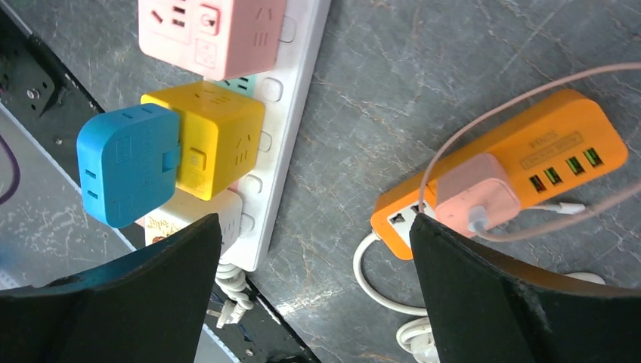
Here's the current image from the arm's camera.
- How far is the fingertip position from the blue cube adapter at (128,147)?
a) 23 cm
b) 34 cm
c) 15 cm
d) 10 cm
- d)
- Verify: TCP axis passes within 3 cm of the yellow cube adapter at (221,115).
a) Yes
b) No
- b)
- Please estimate how far the orange USB hub lies ahead of the gripper tips along its pointing axis.
a) 6 cm
b) 10 cm
c) 2 cm
d) 3 cm
- a)
- Would a move to the left bring the gripper in line with the orange USB hub?
a) No
b) Yes
- a)
